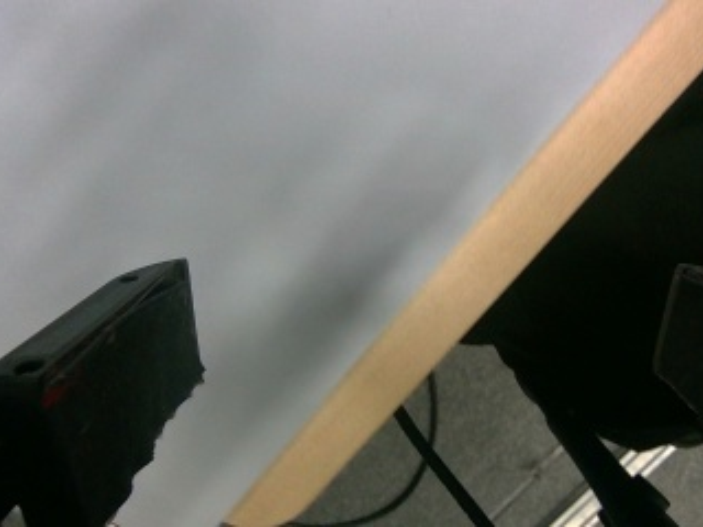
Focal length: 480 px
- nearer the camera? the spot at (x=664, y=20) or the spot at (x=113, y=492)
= spot at (x=113, y=492)
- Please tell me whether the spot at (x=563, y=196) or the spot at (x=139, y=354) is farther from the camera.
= spot at (x=563, y=196)
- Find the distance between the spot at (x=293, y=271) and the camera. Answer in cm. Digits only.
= 16.1
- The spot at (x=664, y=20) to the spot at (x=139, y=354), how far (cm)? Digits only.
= 18.4
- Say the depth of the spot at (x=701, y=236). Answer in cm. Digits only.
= 19.6
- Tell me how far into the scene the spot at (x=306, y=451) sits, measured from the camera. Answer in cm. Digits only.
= 18.0
